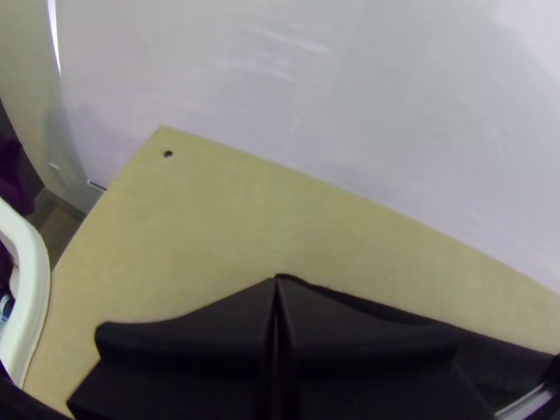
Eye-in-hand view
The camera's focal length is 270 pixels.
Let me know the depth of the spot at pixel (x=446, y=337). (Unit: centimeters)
4.0
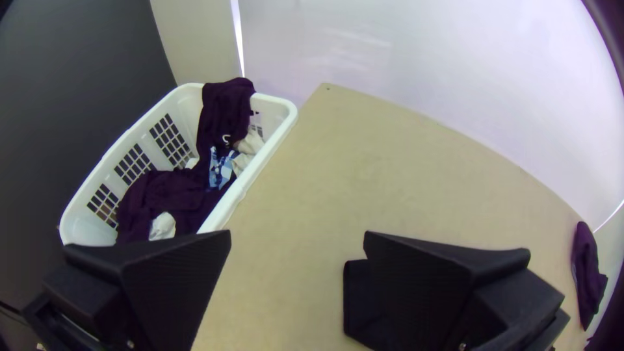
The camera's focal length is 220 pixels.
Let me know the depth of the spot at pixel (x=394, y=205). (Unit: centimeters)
32.7
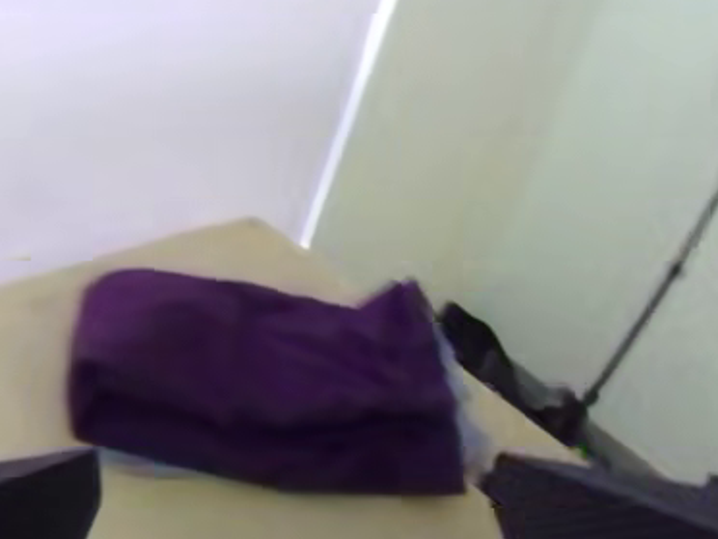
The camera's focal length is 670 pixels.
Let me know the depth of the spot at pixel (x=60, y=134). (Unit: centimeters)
64.9
